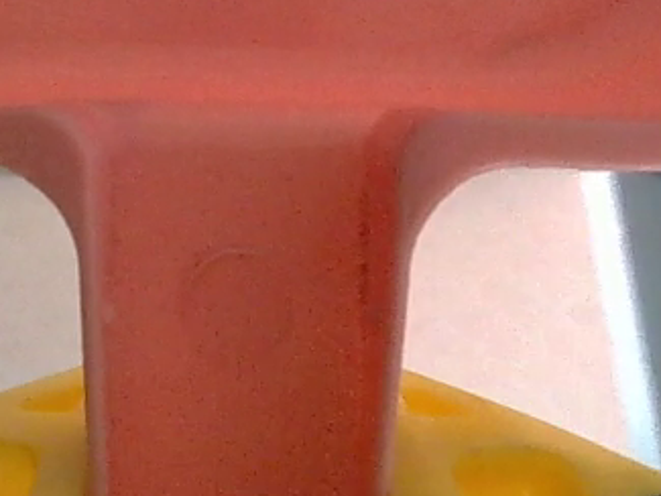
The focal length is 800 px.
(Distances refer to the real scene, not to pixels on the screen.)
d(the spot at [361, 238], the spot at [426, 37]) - 0.035 m
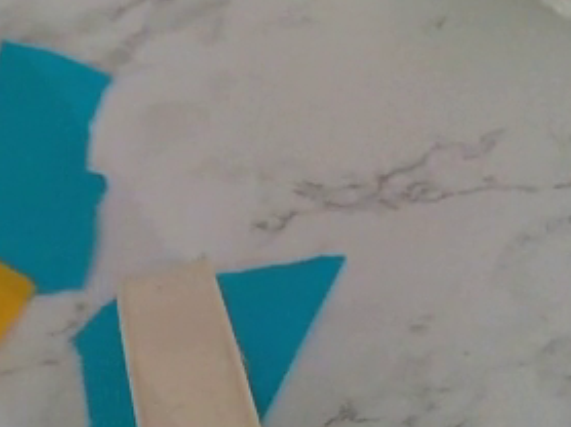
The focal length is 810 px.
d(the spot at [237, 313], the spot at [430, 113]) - 0.103 m
